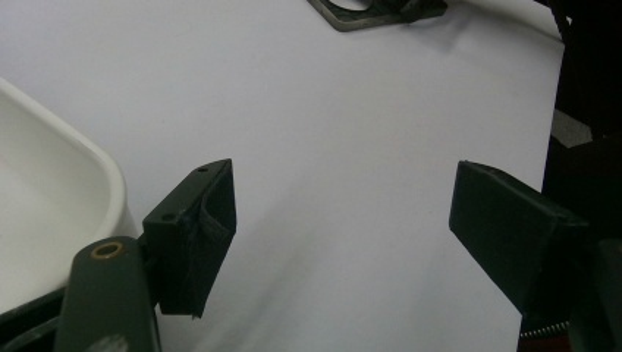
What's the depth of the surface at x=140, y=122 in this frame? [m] 0.205 metres
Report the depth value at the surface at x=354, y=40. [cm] 31.1 centimetres
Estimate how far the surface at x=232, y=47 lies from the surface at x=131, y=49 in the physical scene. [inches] 3.0 inches
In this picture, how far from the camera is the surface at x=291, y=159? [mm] 213 millimetres
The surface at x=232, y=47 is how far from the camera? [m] 0.268 metres
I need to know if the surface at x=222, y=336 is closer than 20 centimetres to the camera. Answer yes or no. yes
